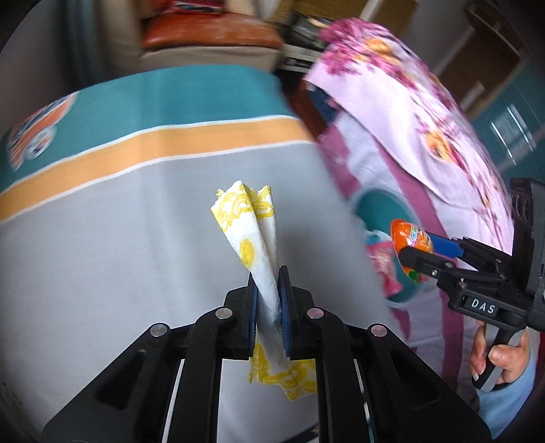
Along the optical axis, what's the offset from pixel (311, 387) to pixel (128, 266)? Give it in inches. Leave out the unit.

2.2

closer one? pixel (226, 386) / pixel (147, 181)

pixel (226, 386)

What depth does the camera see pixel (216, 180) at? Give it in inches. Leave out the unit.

8.1

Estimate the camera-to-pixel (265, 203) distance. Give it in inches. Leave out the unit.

4.9

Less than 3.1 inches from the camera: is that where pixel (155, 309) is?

Nope.

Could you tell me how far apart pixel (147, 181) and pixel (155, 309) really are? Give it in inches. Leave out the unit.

4.8

